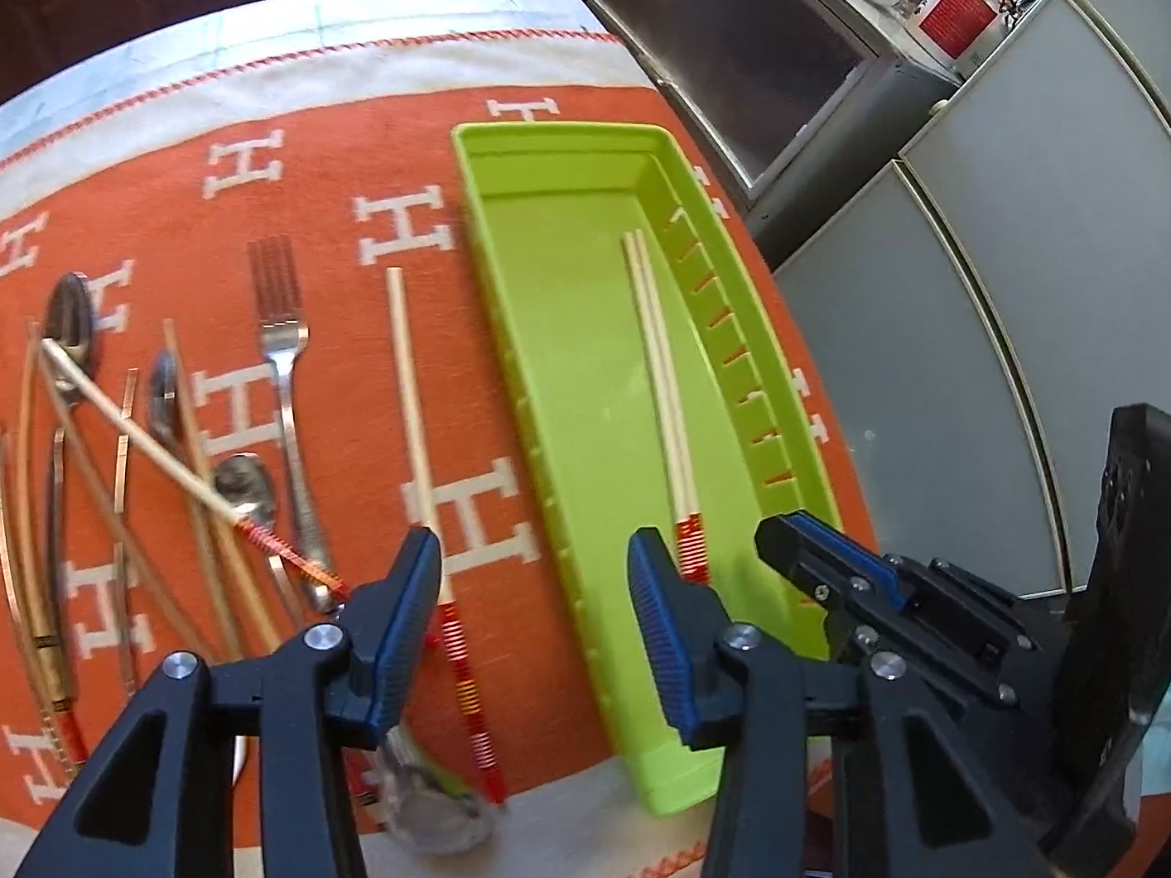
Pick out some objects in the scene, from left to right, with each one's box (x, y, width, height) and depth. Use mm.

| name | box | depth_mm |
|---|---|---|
| wooden chopstick | [40, 341, 174, 323] | 160 |
| metal spoon | [148, 349, 96, 311] | 181 |
| wooden chopstick | [163, 319, 119, 333] | 168 |
| wooden chopstick | [167, 348, 81, 313] | 174 |
| metal spoon | [214, 453, 92, 176] | 179 |
| silver fork | [248, 236, 90, 377] | 210 |
| metal spoon | [373, 725, 125, 131] | 138 |
| green plastic tray | [453, 122, 385, 692] | 264 |

